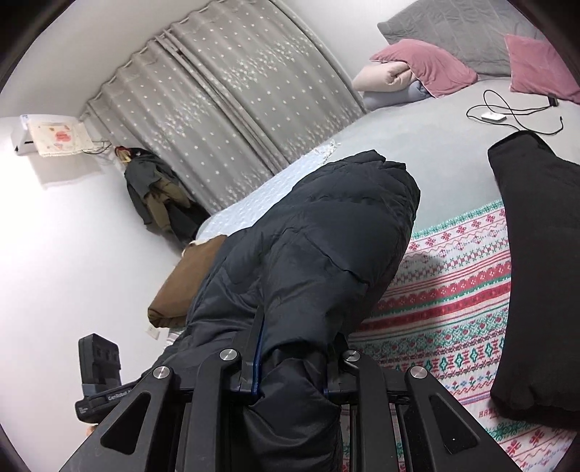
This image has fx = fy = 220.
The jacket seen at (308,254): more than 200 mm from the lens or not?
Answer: Nope
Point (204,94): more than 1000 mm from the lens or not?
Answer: Yep
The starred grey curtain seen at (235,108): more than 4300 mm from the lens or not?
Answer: Nope
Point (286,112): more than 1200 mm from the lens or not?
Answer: Yep
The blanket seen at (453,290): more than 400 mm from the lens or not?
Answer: Nope
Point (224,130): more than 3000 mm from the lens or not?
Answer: Nope
